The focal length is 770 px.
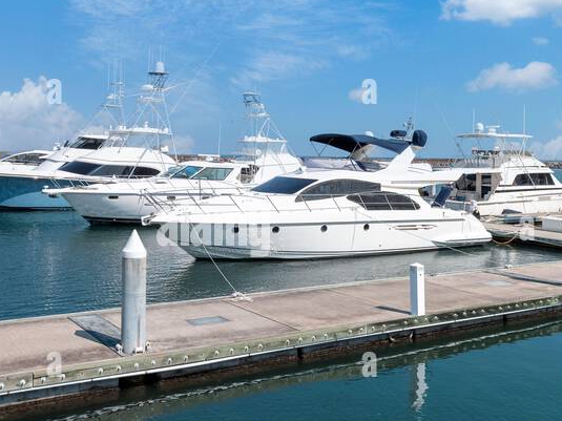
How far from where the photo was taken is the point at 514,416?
473 inches

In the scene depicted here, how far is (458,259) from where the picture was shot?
1226 inches

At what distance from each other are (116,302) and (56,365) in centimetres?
861

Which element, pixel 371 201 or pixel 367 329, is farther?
pixel 371 201

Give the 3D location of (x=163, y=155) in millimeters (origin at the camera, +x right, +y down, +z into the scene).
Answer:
(-7356, -3349, 47619)

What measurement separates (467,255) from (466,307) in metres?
14.6

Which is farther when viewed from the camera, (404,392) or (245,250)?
(245,250)

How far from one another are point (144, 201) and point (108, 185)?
124 inches

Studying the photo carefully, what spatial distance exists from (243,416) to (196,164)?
132 ft

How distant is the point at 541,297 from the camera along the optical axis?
61.1 ft

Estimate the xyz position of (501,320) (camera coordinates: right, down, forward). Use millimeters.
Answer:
(5029, 2563, 17972)

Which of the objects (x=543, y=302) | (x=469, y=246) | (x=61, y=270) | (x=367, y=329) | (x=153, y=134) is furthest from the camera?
(x=153, y=134)

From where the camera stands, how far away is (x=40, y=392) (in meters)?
11.5

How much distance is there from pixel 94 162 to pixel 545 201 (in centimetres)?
2540

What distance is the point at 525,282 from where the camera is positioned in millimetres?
20588

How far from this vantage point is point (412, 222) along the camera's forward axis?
30971mm

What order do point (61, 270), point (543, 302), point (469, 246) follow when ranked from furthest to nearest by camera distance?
point (469, 246)
point (61, 270)
point (543, 302)

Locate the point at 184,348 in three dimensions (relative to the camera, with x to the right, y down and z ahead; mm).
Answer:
(-1702, 2417, 13214)

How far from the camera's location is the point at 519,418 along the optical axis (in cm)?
1191

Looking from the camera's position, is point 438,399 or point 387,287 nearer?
point 438,399

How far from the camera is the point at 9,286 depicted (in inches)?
905

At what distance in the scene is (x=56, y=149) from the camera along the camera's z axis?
168ft

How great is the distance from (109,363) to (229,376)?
2.43 meters
